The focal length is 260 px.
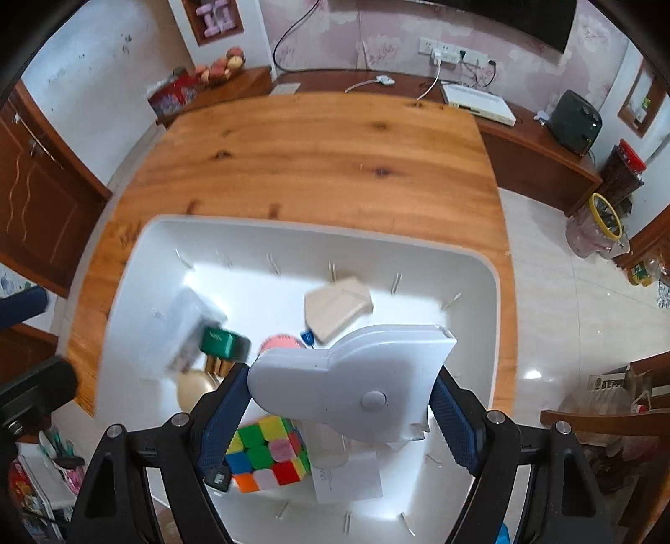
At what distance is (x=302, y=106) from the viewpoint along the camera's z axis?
36.3 cm

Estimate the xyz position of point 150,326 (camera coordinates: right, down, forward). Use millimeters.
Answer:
(-194, 32, 213)

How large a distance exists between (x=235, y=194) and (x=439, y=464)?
36.9cm

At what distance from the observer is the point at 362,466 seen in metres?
0.17

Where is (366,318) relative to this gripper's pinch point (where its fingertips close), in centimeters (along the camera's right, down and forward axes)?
(2.4, -1.6, 10.5)

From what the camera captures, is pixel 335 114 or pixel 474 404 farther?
pixel 335 114

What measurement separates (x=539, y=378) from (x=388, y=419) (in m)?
1.05

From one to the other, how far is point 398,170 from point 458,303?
0.19 meters

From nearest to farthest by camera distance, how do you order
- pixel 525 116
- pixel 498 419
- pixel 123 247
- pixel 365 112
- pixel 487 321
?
pixel 498 419, pixel 487 321, pixel 123 247, pixel 365 112, pixel 525 116

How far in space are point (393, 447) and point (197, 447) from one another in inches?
7.23

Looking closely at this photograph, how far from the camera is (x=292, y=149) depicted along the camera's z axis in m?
0.32

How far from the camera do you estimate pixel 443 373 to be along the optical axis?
0.10m

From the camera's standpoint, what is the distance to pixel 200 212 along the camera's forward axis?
29.5 cm

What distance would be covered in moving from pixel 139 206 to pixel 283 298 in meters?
0.33

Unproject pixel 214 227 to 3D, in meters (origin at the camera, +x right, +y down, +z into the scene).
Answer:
(-0.103, -0.057, 0.192)

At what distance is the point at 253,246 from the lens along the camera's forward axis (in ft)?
0.69

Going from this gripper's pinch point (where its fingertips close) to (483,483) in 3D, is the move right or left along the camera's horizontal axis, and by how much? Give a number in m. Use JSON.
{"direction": "right", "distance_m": 0.036}

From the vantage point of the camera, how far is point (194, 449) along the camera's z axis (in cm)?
6.1

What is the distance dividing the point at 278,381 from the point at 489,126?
1132 millimetres

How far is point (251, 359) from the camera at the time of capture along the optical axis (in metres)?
0.23

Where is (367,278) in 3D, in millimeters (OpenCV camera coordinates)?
(25, -15, 224)

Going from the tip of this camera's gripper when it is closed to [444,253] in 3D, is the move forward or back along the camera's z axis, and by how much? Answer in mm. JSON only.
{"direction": "forward", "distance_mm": 38}

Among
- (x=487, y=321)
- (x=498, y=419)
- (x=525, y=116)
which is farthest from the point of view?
(x=525, y=116)

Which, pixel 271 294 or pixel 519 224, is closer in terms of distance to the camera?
pixel 271 294

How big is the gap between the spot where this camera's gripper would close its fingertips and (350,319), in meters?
0.09

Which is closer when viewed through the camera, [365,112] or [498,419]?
[498,419]

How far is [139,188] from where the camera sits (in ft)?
1.10
